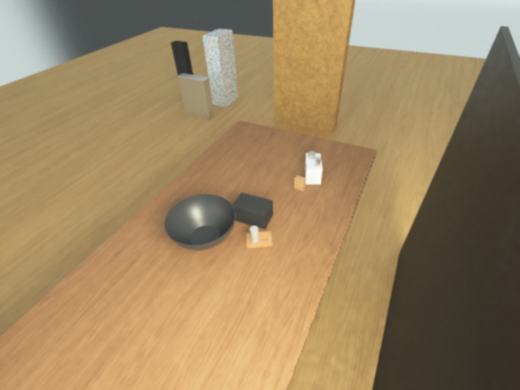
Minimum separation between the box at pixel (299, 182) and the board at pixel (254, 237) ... 10 inches
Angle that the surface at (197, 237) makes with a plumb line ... 90 deg
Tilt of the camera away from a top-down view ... 48 deg
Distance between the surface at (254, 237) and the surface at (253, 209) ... 4 inches
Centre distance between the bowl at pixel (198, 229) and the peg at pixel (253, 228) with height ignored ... 7 inches
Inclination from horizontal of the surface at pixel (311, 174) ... 90 deg
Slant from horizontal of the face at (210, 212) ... 50 deg
